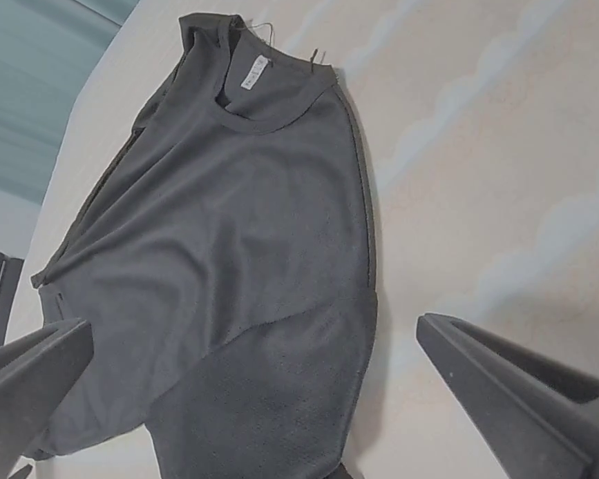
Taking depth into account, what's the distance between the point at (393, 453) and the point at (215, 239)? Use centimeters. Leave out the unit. 17
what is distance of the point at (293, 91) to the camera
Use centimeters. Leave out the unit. 24
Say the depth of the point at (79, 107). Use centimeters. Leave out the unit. 115
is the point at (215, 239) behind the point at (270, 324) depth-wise Yes
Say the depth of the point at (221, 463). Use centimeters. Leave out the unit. 19
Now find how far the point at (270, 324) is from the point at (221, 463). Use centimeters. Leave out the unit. 8
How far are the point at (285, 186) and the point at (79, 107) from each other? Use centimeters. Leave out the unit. 133
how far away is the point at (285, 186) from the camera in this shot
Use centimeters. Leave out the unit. 22
